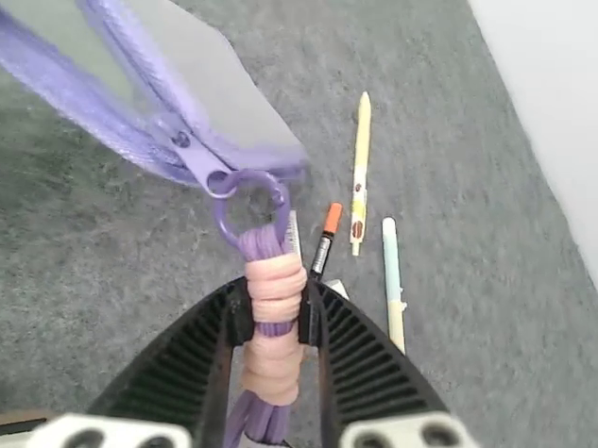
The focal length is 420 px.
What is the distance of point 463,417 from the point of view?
389 millimetres

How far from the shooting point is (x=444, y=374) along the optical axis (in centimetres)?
38.7

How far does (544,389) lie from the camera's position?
437 mm

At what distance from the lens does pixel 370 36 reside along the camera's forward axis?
40.4 centimetres

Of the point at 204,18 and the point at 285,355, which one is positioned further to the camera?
the point at 204,18

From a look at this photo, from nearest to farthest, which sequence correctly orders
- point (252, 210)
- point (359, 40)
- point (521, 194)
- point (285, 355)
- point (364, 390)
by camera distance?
point (364, 390), point (285, 355), point (252, 210), point (359, 40), point (521, 194)

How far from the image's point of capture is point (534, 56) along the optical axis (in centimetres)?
43.4

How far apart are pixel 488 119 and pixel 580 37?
0.11 metres

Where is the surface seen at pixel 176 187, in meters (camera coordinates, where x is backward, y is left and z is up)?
(-0.311, 0.089, 0.027)

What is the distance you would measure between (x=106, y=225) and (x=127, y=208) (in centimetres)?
1.7

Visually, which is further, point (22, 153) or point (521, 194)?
point (521, 194)

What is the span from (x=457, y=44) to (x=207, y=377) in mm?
464

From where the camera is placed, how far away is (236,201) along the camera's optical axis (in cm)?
32.7

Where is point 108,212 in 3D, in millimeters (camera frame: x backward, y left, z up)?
(-290, 128, 8)

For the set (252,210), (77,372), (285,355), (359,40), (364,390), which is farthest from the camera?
(359,40)

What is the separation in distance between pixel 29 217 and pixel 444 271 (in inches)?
13.28

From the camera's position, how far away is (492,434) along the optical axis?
0.40 m

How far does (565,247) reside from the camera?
47.9 cm

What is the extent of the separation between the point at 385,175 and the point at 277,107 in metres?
0.12

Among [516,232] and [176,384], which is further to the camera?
[516,232]

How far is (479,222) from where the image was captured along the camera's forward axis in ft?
1.41

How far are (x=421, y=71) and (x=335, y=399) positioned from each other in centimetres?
40.5

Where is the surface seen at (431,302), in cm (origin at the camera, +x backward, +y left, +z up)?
(-39.2, -12.2, -7.3)
